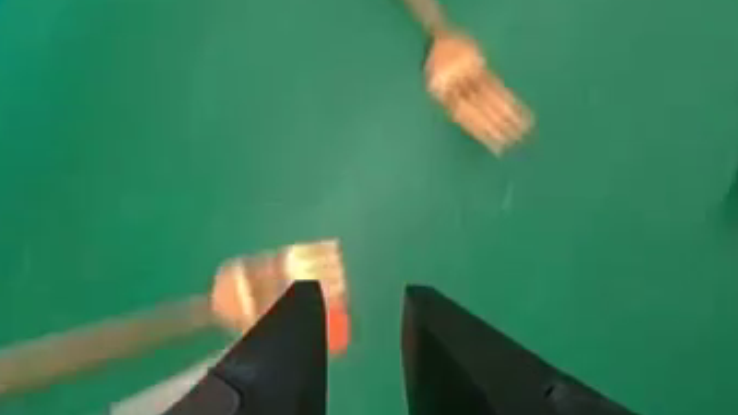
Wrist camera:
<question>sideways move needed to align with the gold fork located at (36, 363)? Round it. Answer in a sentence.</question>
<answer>Seen from the wrist camera, the gold fork located at (36, 363) is offset from the fingertips by 12 centimetres left.</answer>
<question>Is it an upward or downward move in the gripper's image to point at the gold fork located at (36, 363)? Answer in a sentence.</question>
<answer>Judging by the wrist camera, the tool tip reaches alignment with the gold fork located at (36, 363) by moving down.</answer>
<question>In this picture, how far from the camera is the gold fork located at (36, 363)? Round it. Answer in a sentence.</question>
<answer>Looking through the camera, the gold fork located at (36, 363) is about 30 centimetres away.</answer>
